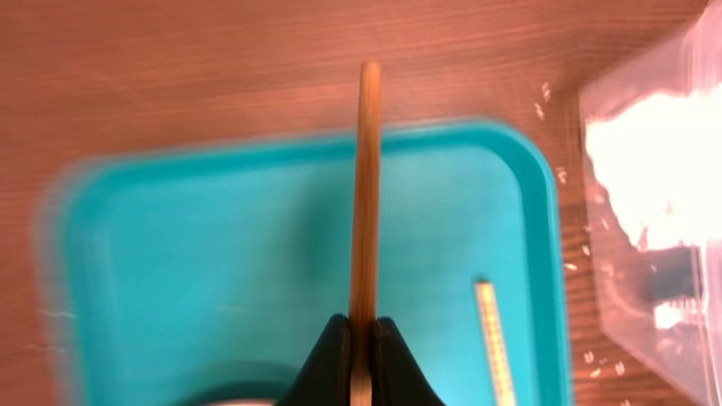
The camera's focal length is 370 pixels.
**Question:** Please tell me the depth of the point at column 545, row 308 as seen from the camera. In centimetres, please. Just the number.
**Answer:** 22.4

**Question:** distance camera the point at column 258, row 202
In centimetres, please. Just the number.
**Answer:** 22.8

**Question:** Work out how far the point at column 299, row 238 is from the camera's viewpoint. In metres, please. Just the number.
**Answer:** 0.230

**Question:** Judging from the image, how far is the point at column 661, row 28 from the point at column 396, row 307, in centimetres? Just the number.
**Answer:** 24.0

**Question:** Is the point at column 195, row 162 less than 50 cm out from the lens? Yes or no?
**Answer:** yes

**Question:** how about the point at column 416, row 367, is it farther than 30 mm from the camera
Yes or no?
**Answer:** yes

